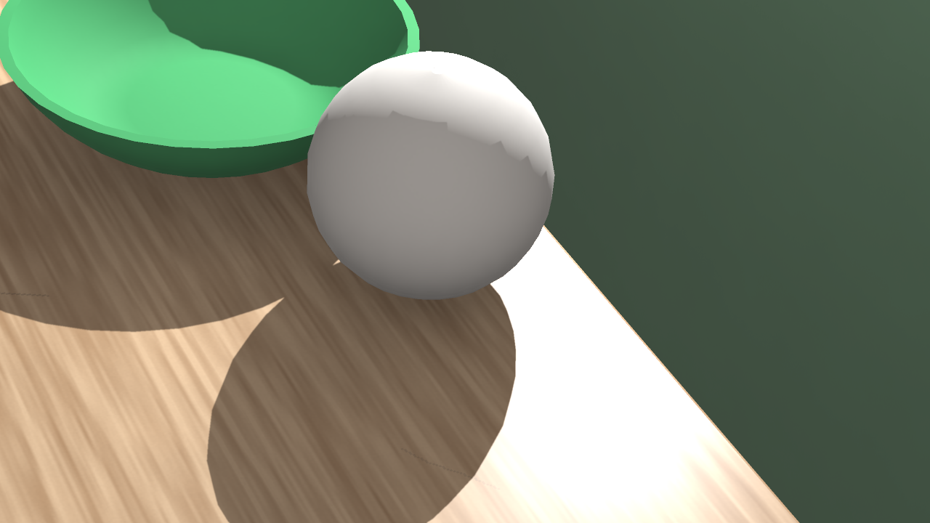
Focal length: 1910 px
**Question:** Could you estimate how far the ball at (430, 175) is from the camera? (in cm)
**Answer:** 41.0 centimetres.

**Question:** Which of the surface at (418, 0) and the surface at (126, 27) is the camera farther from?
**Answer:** The surface at (418, 0).

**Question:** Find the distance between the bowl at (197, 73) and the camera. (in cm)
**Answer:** 51.1 centimetres.

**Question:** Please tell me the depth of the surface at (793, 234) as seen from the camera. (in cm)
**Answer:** 89.4 centimetres.

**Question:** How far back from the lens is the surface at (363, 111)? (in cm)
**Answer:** 41.8 centimetres.

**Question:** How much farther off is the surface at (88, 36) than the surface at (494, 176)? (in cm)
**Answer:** 9.4 centimetres.

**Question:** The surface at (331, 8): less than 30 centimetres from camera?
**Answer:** No.

